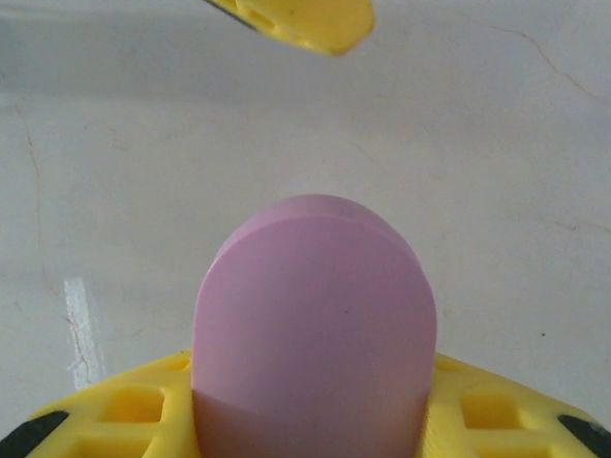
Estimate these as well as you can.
- Find the distance between point column 591, row 35 and the camera. Reply in plain English.
- Point column 591, row 35 lies at roughly 302 millimeters from the camera.
- So how far away from us is point column 567, row 44 in this picture? Reply in plain English.
- Along the camera's viewing axis, point column 567, row 44 is 297 millimeters out.
- Report the depth value at point column 18, row 95. Reply in plain English.
- From the lens, point column 18, row 95 is about 266 millimeters away.
- What's the depth to point column 117, row 162? Reply in plain English.
- Looking through the camera, point column 117, row 162 is about 248 millimeters away.
- From where this photo was taken, how far away is point column 339, row 0? Reply in plain English.
- The camera is separated from point column 339, row 0 by 106 millimeters.
